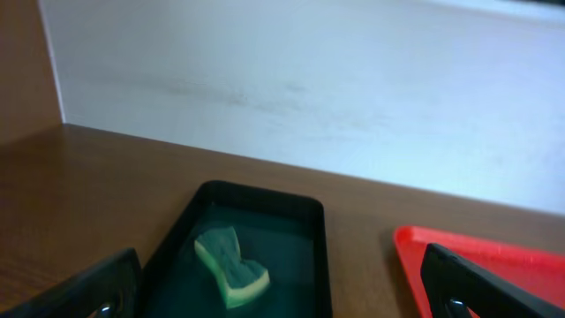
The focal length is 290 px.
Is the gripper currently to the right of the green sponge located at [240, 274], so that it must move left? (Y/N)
Y.
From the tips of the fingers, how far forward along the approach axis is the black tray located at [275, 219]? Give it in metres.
0.291 metres.
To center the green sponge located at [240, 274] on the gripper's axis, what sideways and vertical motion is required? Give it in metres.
Left 0.045 metres / down 0.171 metres.
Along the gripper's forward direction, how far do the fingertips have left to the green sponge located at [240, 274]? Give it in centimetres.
14.9 centimetres.
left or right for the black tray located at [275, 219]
Left.
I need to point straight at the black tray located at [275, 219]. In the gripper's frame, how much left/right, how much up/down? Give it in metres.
Left 0.012 metres / down 0.209 metres.
